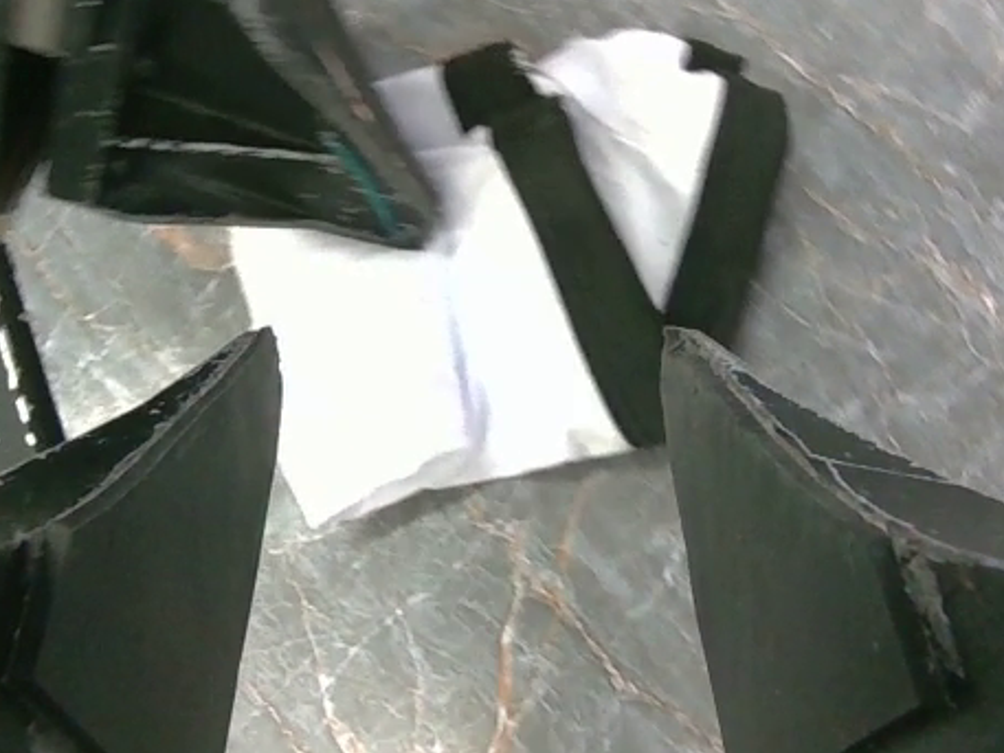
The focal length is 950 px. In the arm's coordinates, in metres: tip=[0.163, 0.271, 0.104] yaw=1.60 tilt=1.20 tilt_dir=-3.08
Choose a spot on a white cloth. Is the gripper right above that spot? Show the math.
White cloth: at (442, 398)
Spot straight below the gripper: (497, 414)
Error right in the image ≈ -0.013 m
Error up in the image ≈ 0.003 m
Image right, in the arm's axes = (cos(yaw), sin(yaw)) = (cos(1.60), sin(1.60)) = (-0.029, 1.000)
Image up, in the arm's axes = (-sin(yaw), cos(yaw)) = (-1.000, -0.029)
Move = error right · image right + error up · image up = -0.013 · (-0.029, 1.000) + 0.003 · (-1.000, -0.029) = (-0.003, -0.013) m
Target = tip + move = (0.163, 0.271) + (-0.003, -0.013) = (0.160, 0.258) m
Distance to move = √((-0.003)² + (-0.013)²) = 0.013 m
Lined up (within 0.02 m)? 0.013 < 0.02, so yes
